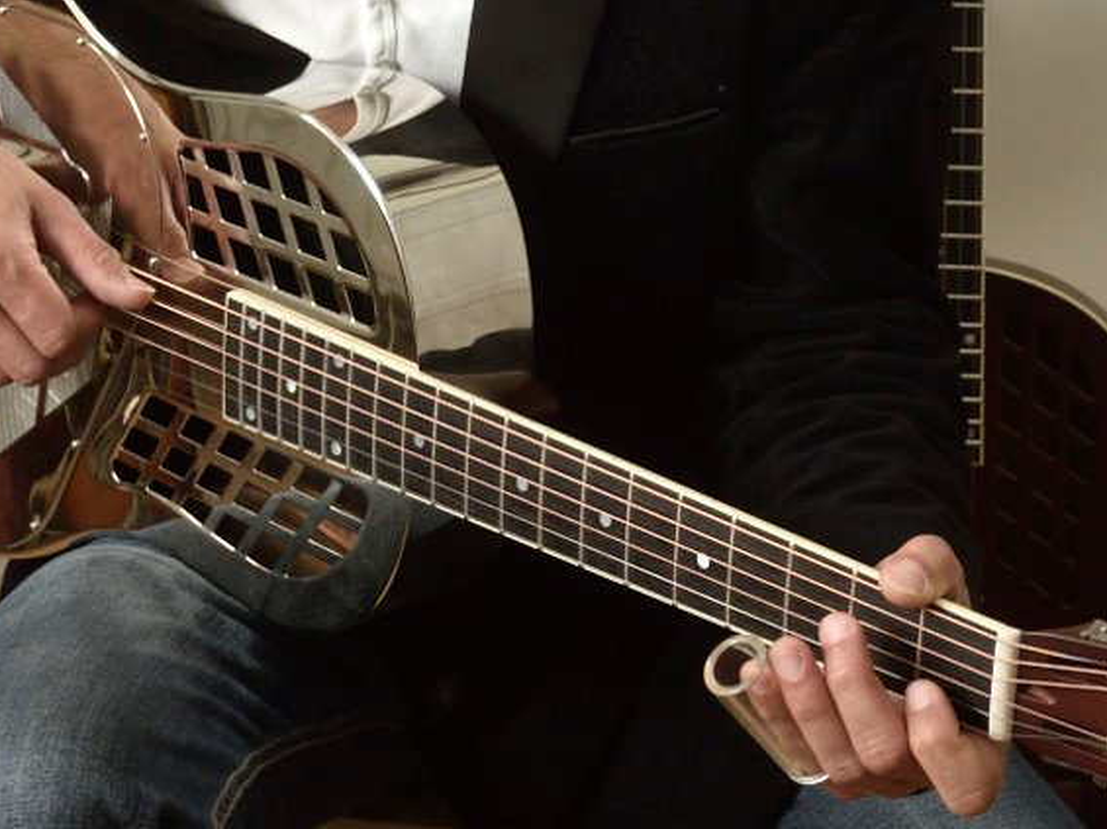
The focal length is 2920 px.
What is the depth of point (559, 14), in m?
1.615
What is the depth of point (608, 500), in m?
1.424
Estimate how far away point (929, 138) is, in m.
1.700
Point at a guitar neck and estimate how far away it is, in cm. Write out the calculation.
Location: (586, 502)
Edge pixels: (228, 349), (1010, 684)
Size in pixels = sqrt((1010 - 228)^2 + (684 - 349)^2) = 851 px
True size ≈ 42.0 cm
Distance = focal length * true size / size in pixels = 2920 * 42.0 / 851 = 144.1 cm
